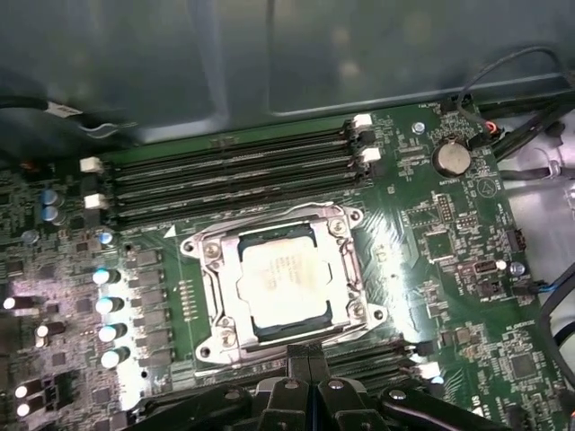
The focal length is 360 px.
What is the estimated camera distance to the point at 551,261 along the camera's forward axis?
0.734ft

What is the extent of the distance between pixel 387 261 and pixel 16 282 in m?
0.199

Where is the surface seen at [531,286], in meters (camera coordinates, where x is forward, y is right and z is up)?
(0.191, 0.133, -0.037)

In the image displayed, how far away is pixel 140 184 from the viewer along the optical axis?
0.641ft

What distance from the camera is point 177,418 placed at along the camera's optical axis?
0.087 meters

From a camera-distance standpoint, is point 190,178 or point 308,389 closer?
point 308,389

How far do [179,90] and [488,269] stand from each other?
18.2 centimetres

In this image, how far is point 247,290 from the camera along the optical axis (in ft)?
0.607

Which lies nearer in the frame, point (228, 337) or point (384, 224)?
point (228, 337)

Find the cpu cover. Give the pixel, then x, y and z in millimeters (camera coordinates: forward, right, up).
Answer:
[345, 268], at (193, 32, -27)

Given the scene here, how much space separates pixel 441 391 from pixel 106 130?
0.218m

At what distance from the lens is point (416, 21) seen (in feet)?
0.486

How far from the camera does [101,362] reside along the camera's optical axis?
6.79 inches

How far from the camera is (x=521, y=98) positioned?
245 millimetres

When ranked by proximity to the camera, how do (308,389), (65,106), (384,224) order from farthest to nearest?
(384,224)
(65,106)
(308,389)

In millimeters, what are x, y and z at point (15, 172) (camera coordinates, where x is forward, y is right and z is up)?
(195, -149, 26)

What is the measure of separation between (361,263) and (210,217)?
0.088 m

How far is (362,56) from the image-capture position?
0.164 m
